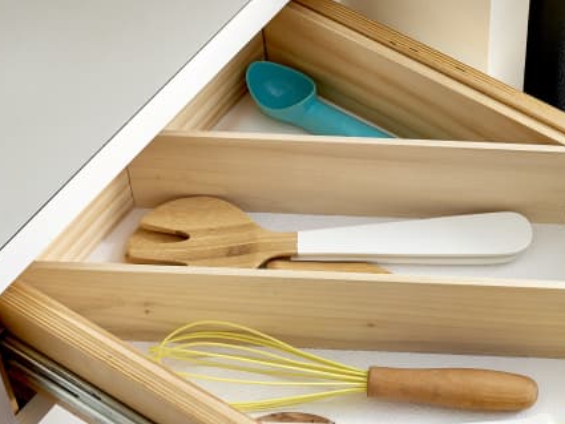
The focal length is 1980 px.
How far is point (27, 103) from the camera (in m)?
1.278
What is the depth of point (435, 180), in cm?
145.7
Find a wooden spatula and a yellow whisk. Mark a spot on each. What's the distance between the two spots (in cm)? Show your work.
Wooden spatula: pixel (339, 245), depth ≈ 144.2 cm
Yellow whisk: pixel (330, 374), depth ≈ 136.7 cm
Offset across the image ≈ 9.2 cm
Depth offset = 144.2 - 136.7 = 7.5 cm
Straight-line distance = sqrt(offset across the image^2 + depth offset^2) = sqrt(9.2^2 + 7.5^2) = 11.9 cm
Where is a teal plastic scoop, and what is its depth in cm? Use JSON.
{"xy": [301, 103], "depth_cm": 152.7}
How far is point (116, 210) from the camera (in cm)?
147.4
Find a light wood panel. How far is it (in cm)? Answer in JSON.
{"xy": [444, 310], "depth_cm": 136.4}
